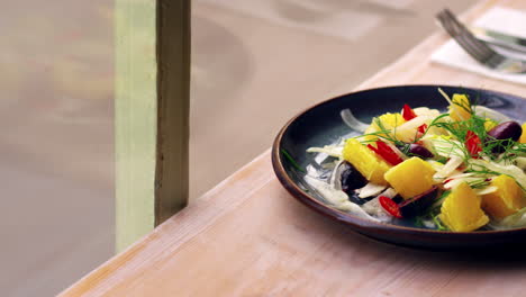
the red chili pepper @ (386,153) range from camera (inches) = 30
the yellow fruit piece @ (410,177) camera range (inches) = 29
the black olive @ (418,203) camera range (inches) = 29
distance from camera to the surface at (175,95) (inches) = 30
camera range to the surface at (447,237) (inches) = 28
